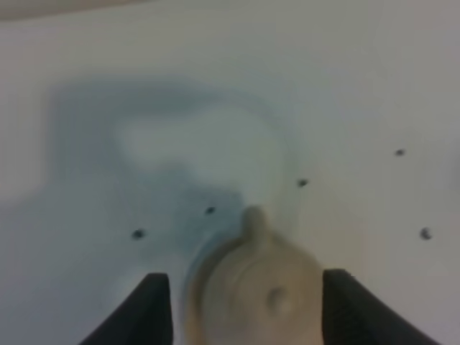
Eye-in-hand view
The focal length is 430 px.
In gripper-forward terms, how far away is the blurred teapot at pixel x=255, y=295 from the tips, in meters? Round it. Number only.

0.11

